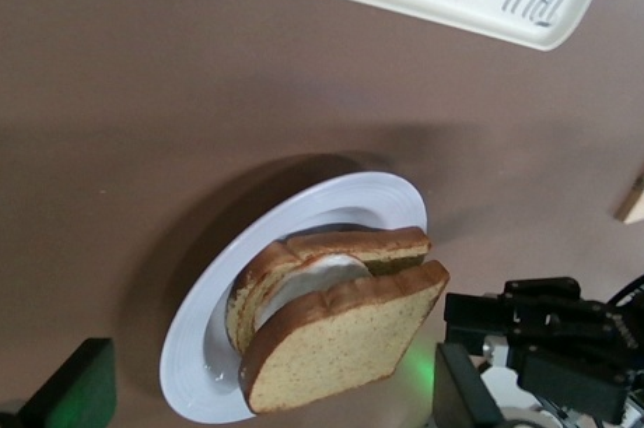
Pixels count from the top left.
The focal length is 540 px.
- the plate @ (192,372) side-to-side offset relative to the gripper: left: 64 mm
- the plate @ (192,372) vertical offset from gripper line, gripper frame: down: 83 mm
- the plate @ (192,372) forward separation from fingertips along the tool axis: 171 mm
